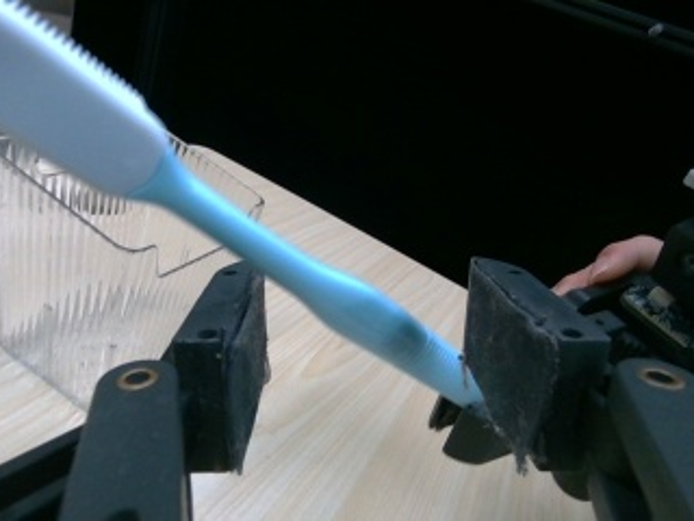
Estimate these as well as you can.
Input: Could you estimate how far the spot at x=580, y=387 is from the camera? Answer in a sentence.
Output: In camera coordinates, the spot at x=580, y=387 has a depth of 7.4 cm.
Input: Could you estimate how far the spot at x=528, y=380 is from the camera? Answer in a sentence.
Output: In camera coordinates, the spot at x=528, y=380 has a depth of 8.0 cm.
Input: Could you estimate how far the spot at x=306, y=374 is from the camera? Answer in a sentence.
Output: In camera coordinates, the spot at x=306, y=374 has a depth of 32.2 cm.
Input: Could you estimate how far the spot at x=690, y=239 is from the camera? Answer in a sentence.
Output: In camera coordinates, the spot at x=690, y=239 has a depth of 16.7 cm.
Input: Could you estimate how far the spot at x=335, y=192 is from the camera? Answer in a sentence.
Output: In camera coordinates, the spot at x=335, y=192 has a depth of 105.1 cm.
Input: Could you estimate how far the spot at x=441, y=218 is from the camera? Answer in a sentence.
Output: In camera coordinates, the spot at x=441, y=218 has a depth of 96.4 cm.
